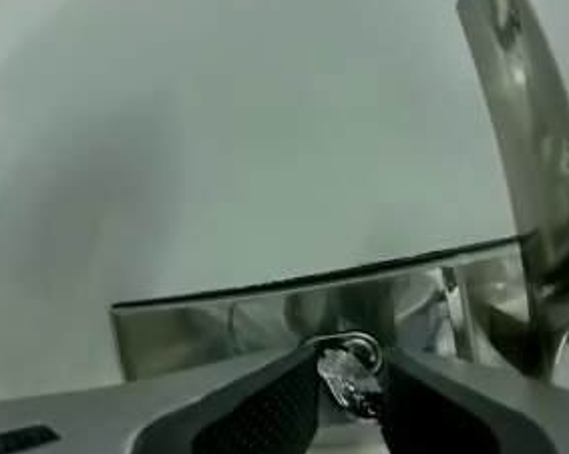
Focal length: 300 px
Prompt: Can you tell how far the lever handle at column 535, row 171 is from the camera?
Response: 6.3 centimetres from the camera.

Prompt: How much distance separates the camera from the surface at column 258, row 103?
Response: Close to 15.7 centimetres.

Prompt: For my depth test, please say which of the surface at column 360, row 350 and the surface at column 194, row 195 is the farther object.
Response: That would be the surface at column 194, row 195.

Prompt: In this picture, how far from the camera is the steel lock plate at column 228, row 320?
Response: Looks like 14.9 centimetres.

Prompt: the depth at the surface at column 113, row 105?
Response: Around 18.7 centimetres.

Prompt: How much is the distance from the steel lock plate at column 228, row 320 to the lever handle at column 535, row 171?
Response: My estimate is 14.1 centimetres.

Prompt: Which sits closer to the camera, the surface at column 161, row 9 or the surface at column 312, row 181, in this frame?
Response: The surface at column 312, row 181 is in front.

